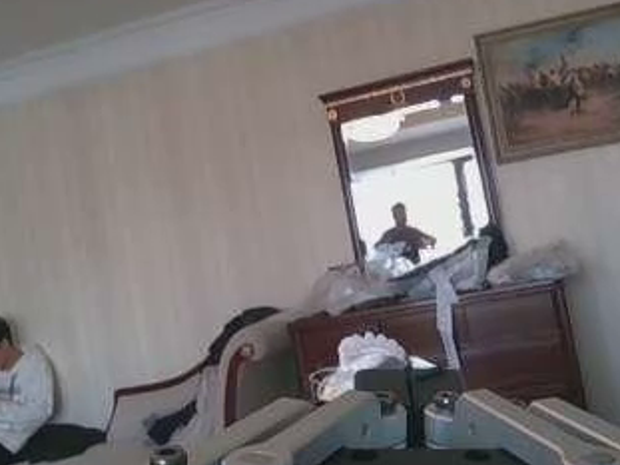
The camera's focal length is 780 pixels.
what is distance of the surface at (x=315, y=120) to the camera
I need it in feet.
Close to 12.7 ft.
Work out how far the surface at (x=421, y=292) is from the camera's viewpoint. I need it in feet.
The depth is 10.7 ft.
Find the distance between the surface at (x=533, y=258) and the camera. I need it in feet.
Maybe 10.2 ft.
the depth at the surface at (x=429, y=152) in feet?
The camera is 11.9 ft from the surface at (x=429, y=152).
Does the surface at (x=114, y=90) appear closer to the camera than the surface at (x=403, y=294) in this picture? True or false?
False.
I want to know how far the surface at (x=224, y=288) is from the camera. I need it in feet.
Close to 13.3 ft.
